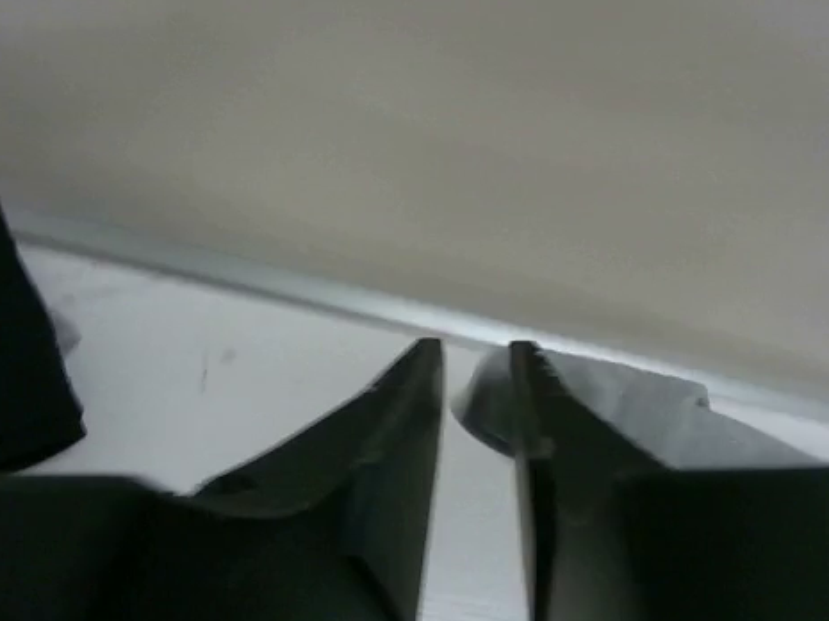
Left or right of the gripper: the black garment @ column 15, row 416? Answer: left
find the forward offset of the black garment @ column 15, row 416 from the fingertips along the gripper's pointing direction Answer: 0.094 metres
